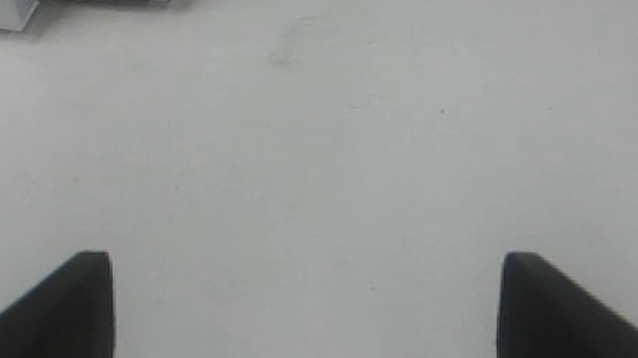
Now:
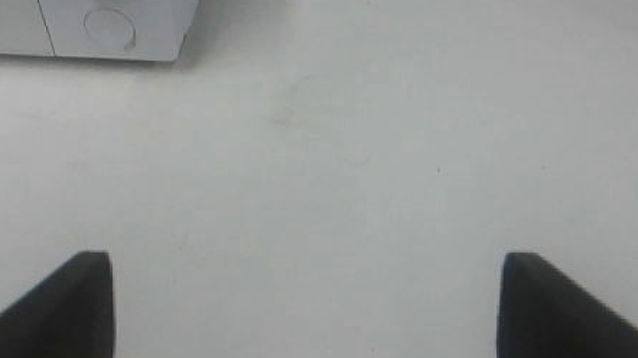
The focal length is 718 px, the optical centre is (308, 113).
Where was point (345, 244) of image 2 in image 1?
[344, 188]
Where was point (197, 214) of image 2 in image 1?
[192, 157]
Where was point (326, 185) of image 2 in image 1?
[325, 129]
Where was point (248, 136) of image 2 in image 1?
[245, 79]
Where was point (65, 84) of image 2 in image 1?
[56, 24]
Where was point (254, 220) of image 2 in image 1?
[251, 163]
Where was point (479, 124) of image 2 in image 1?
[483, 68]
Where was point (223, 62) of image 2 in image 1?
[219, 3]
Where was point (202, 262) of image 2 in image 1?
[198, 205]
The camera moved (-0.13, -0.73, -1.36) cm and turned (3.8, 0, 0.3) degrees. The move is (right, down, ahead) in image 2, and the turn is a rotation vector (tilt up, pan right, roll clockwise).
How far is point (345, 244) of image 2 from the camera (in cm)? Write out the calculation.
Same point in image 1: (344, 188)
Lens distortion: small
Without the rotation = (344, 188) rotated by (-3.8, 0, -0.3) degrees = (345, 236)
Disparity in y = 236 - 244 = -8 px, too small to triangulate
Depth ≈ 44.8 cm
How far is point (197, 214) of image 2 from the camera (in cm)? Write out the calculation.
Same point in image 1: (192, 157)
Lens distortion: small
Without the rotation = (192, 157) rotated by (-3.8, 0, -0.3) degrees = (192, 206)
Disparity in y = 206 - 214 = -8 px, too small to triangulate
Depth ≈ 46.3 cm
